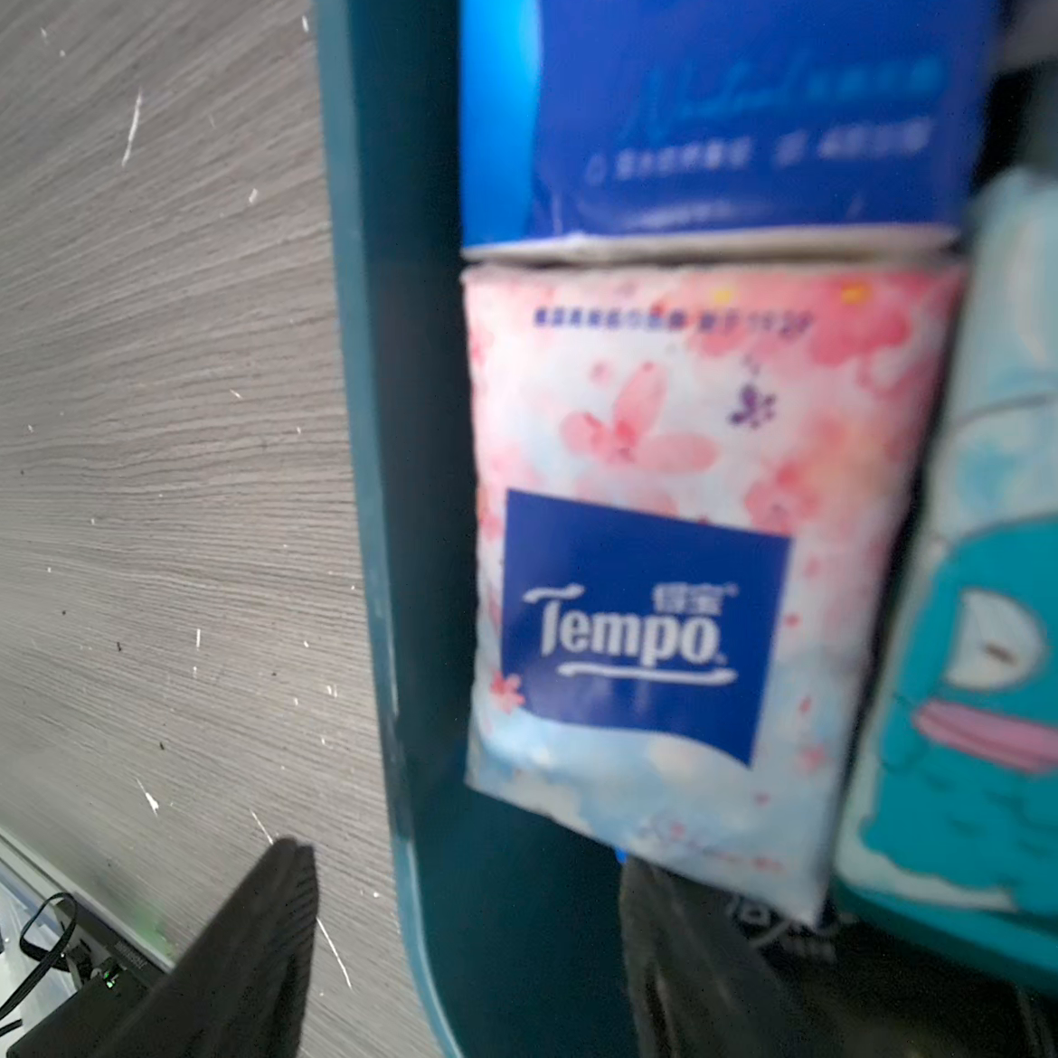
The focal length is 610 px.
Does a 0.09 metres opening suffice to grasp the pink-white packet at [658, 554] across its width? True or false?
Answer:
True
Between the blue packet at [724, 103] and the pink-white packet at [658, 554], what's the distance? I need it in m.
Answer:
Approx. 0.042 metres
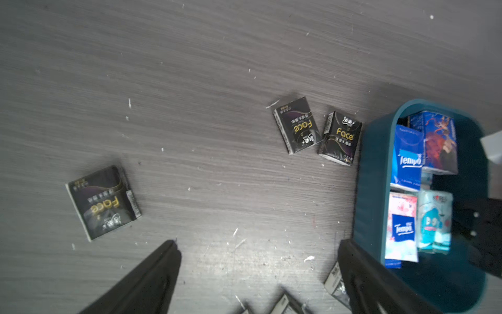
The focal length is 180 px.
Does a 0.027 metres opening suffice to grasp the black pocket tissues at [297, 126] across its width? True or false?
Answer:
False
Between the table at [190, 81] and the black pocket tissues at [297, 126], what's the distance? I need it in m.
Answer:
Approx. 0.156 metres
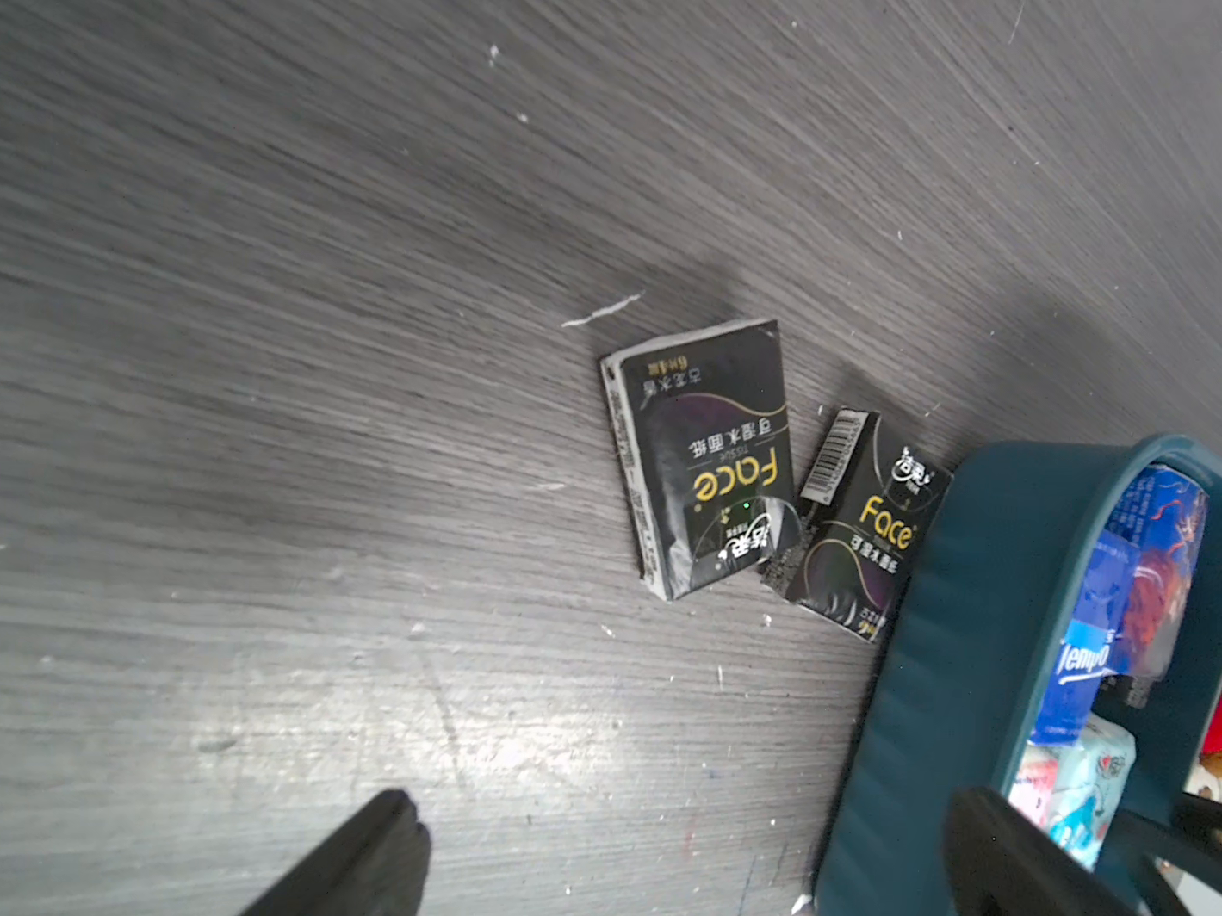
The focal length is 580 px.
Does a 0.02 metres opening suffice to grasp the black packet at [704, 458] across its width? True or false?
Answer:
False
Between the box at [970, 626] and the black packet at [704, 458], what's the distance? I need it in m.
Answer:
Approx. 0.118 metres
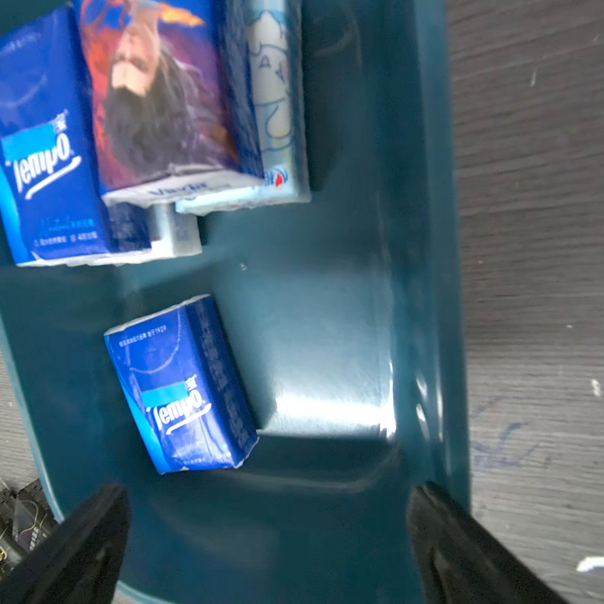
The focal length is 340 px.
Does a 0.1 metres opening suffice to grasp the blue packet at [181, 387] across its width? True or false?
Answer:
True
